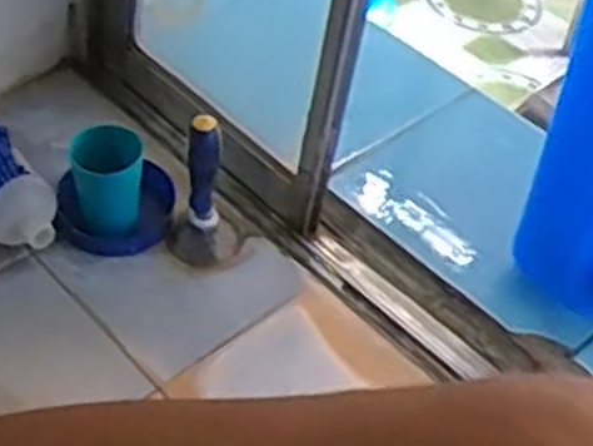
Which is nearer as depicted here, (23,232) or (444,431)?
(444,431)

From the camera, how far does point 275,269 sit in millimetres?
999

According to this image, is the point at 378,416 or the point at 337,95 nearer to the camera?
the point at 378,416

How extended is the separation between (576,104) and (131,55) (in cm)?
51.0

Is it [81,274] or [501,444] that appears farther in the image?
[81,274]

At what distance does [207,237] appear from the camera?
0.99 metres

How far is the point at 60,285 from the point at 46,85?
33.9cm

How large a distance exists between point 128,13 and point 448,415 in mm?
911

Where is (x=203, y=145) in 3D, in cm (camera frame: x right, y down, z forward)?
(-8.8, -7.2, 90.9)

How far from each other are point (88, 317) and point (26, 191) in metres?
0.14

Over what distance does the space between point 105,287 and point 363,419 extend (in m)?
0.68

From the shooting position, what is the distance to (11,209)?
93.7 cm

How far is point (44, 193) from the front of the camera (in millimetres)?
965

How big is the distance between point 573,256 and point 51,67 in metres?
0.67

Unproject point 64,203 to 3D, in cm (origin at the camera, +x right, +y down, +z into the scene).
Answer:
(-24.3, -2.0, 100.0)

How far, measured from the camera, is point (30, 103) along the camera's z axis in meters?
1.17

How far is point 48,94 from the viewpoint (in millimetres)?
1181

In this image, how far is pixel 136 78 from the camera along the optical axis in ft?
3.85

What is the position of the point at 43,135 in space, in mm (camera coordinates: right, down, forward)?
(-298, -102, 1120)

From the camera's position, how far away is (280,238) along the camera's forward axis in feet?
3.50

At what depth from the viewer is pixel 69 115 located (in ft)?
3.87
